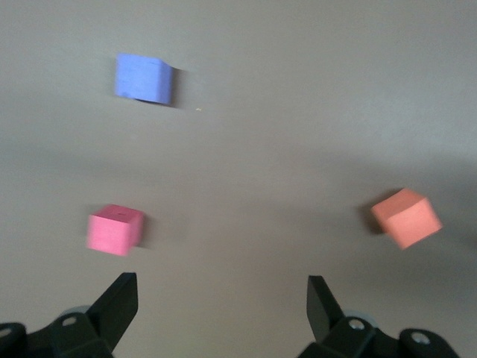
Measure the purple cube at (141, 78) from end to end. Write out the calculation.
True size ~ 8.8 cm
Edge pixels: (116, 74), (173, 83)
Size in pixels = sqrt((173 - 116)**2 + (83 - 74)**2) = 58 px
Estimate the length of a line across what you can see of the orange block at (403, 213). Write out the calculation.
True size ~ 8.0 cm
Edge pixels: (393, 194), (418, 240)
Size in pixels = sqrt((418 - 393)**2 + (240 - 194)**2) = 52 px
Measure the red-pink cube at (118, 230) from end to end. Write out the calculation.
True size ~ 9.9 cm
Edge pixels: (88, 223), (144, 236)
Size in pixels = sqrt((144 - 88)**2 + (236 - 223)**2) = 57 px
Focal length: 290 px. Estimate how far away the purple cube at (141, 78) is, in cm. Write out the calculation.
Distance = focal length * true size / size in pixels = 290 * 8.8 / 58 = 44.0 cm
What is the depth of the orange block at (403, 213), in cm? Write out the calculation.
Distance = focal length * true size / size in pixels = 290 * 8.0 / 52 = 44.6 cm
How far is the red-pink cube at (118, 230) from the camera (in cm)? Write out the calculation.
Distance = focal length * true size / size in pixels = 290 * 9.9 / 57 = 50.4 cm
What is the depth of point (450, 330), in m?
0.539
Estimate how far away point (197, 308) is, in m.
0.553
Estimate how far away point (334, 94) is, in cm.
45.4
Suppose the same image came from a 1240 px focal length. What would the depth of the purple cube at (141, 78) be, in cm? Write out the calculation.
Distance = focal length * true size / size in pixels = 1240 * 8.8 / 58 = 188.1 cm
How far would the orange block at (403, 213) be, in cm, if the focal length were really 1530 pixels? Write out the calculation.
Distance = focal length * true size / size in pixels = 1530 * 8.0 / 52 = 235.4 cm
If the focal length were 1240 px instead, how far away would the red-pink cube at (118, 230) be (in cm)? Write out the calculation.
Distance = focal length * true size / size in pixels = 1240 * 9.9 / 57 = 215.4 cm
